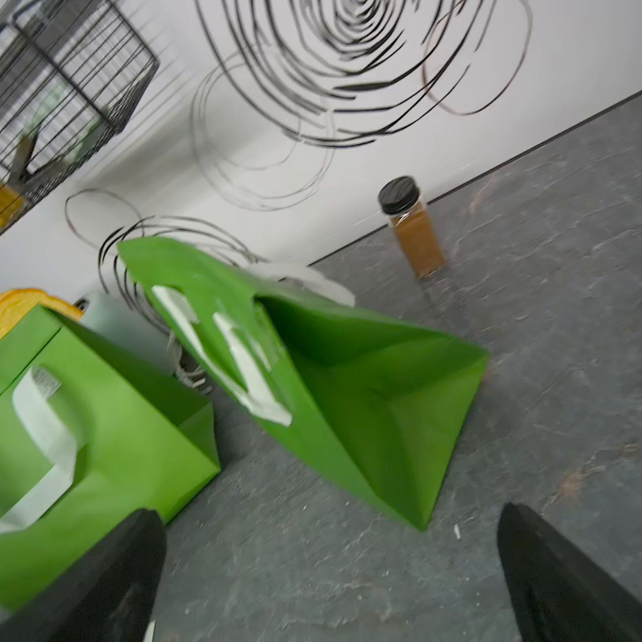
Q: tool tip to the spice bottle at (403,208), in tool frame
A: right 72 mm, up 18 mm, forward 317 mm
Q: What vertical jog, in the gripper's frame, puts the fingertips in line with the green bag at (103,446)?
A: down 182 mm
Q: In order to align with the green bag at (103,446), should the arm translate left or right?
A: left
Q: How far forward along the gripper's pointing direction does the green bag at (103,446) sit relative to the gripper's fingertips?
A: 206 mm
